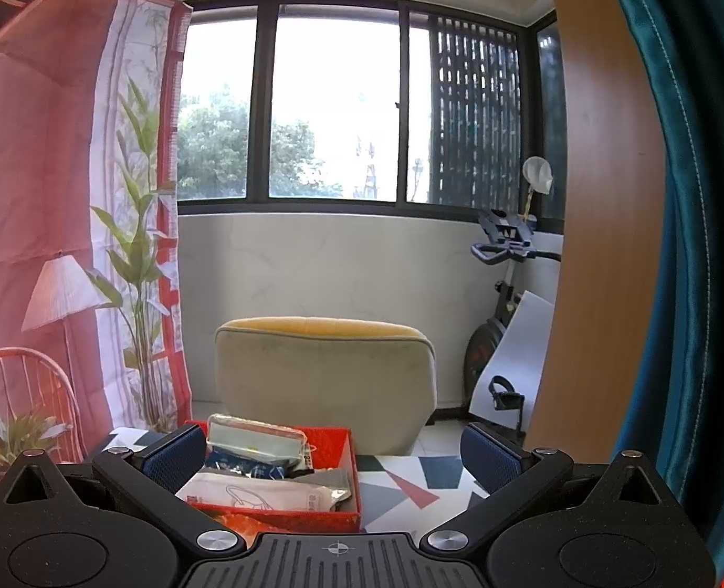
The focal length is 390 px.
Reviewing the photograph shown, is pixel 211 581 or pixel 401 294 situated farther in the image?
pixel 401 294

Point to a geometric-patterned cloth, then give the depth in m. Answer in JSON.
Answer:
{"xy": [404, 485], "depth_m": 0.704}

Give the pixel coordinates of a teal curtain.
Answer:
[692,281]

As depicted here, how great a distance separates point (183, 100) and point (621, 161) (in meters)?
2.043

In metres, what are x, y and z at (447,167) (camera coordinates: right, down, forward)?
(0.468, -0.689, 2.028)

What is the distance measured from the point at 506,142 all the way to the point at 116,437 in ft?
7.417

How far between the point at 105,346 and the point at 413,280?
1.490 metres

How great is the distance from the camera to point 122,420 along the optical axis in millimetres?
814

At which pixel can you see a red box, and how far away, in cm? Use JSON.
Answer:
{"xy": [336, 441], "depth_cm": 67.6}

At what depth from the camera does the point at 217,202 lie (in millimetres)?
1886

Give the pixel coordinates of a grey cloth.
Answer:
(338, 483)

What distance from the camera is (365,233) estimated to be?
6.241 ft

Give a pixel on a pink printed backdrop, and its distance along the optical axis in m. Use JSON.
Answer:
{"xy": [10, 203], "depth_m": 0.450}

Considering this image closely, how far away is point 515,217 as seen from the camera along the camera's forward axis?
170.8 cm

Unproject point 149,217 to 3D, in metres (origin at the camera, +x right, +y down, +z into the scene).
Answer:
(-0.552, -0.216, 0.916)

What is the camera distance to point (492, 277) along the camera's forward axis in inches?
78.75

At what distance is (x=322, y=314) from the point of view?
1950mm

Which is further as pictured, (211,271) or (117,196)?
(211,271)

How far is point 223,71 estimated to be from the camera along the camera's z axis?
5.868 ft

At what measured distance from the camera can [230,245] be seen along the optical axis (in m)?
1.833

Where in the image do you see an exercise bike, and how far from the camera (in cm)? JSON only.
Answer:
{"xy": [499, 308], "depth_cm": 167.5}

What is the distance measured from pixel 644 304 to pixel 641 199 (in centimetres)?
16.5

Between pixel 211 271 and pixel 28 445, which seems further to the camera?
pixel 211 271
